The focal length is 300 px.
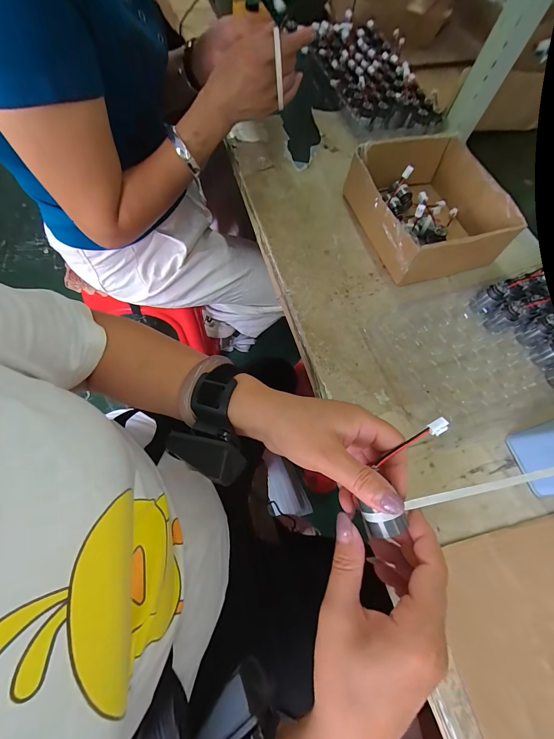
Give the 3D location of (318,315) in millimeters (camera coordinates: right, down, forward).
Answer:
(57, -73, 416)

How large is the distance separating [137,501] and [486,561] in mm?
342

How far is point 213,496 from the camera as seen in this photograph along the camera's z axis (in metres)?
0.361

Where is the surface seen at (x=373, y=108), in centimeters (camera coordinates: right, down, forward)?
(17.5, -47.3, 55.2)

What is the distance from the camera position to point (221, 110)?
42.5 cm

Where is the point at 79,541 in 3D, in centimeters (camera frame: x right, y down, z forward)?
(-11.1, 9.7, 17.1)

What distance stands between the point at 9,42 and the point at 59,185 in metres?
0.186

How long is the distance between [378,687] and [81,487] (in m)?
0.200

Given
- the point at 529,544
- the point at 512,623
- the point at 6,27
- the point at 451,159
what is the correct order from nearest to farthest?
the point at 512,623 < the point at 529,544 < the point at 6,27 < the point at 451,159

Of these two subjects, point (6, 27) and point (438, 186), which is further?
point (438, 186)

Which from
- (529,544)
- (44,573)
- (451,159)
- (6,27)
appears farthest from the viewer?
(451,159)

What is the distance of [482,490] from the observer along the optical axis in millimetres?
234

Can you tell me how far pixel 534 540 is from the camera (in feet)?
1.049

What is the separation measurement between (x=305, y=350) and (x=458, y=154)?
409mm

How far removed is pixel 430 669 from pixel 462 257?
44.9 centimetres

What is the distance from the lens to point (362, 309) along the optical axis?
1.389 feet

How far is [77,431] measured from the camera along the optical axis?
0.639ft

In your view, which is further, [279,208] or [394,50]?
[394,50]

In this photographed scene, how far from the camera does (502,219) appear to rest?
16.98 inches

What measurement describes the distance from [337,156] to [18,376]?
58.5 centimetres

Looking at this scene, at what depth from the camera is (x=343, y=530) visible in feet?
0.698

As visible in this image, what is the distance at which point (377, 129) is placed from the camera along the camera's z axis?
56.8 centimetres

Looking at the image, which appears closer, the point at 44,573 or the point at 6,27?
the point at 44,573
